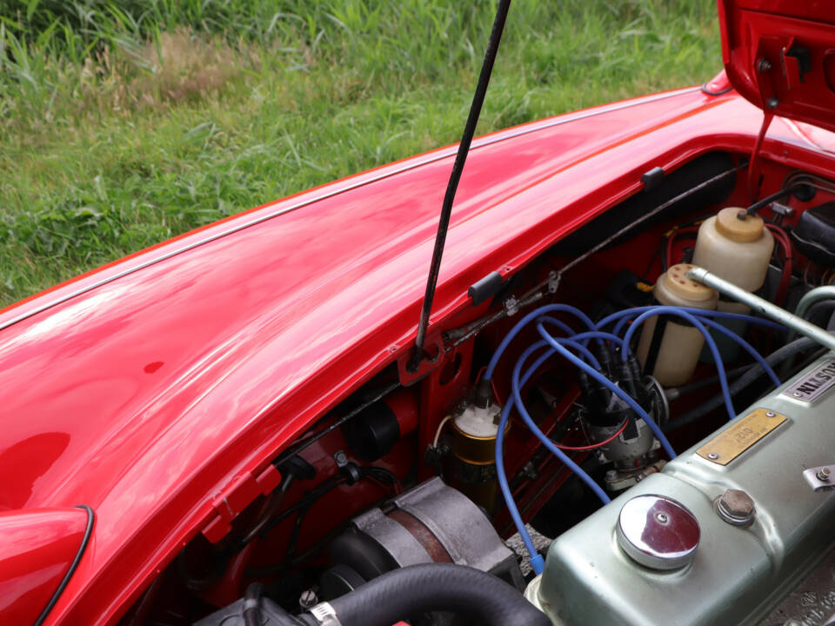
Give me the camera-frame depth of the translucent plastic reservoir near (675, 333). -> 116.9 cm
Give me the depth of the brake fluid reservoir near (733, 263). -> 116.1 cm
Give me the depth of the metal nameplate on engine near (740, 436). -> 94.9 cm
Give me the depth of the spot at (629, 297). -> 125.2 cm
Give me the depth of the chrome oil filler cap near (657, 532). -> 85.0 cm
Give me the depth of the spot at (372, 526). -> 94.2 cm
